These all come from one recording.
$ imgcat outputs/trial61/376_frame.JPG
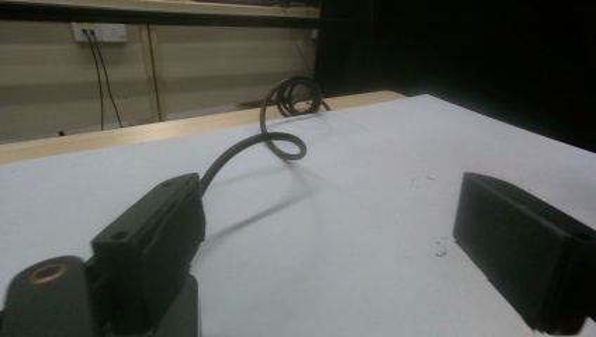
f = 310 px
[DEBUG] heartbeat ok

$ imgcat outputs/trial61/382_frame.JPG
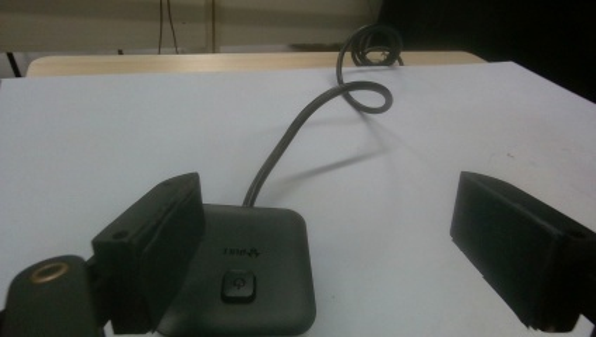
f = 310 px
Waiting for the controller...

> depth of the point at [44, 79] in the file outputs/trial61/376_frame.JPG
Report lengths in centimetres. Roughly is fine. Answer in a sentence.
The camera is separated from the point at [44, 79] in the file outputs/trial61/376_frame.JPG by 111 cm.
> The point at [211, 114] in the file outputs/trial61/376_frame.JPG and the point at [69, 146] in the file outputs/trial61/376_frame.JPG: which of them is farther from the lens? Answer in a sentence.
As for the point at [211, 114] in the file outputs/trial61/376_frame.JPG and the point at [69, 146] in the file outputs/trial61/376_frame.JPG, the farther away is the point at [211, 114] in the file outputs/trial61/376_frame.JPG.
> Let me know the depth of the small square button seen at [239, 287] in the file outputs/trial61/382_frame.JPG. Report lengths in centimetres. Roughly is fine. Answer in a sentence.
Measured from the camera, the small square button seen at [239, 287] in the file outputs/trial61/382_frame.JPG is 12 cm away.
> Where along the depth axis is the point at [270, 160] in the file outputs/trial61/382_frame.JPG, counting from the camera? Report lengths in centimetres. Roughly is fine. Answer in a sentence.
By my estimate, the point at [270, 160] in the file outputs/trial61/382_frame.JPG is 21 cm from the camera.
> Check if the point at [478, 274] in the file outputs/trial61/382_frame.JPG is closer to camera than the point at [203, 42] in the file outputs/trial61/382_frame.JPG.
Yes
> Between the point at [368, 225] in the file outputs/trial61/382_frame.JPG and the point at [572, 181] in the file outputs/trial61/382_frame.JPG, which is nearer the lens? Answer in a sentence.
Checking the point at [572, 181] in the file outputs/trial61/382_frame.JPG against the point at [368, 225] in the file outputs/trial61/382_frame.JPG, the one with less depth is the point at [368, 225] in the file outputs/trial61/382_frame.JPG.
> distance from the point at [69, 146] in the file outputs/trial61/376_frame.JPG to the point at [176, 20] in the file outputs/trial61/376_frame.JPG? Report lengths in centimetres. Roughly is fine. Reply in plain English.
Straight-line distance, the point at [69, 146] in the file outputs/trial61/376_frame.JPG to the point at [176, 20] in the file outputs/trial61/376_frame.JPG: 72 cm.
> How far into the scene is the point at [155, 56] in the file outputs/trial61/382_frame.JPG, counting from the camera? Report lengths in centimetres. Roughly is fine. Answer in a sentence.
The range from the camera to the point at [155, 56] in the file outputs/trial61/382_frame.JPG is 42 cm.
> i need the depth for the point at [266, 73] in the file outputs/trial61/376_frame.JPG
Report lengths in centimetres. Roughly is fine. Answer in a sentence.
Relative to the camera, the point at [266, 73] in the file outputs/trial61/376_frame.JPG sits at a depth of 163 cm.
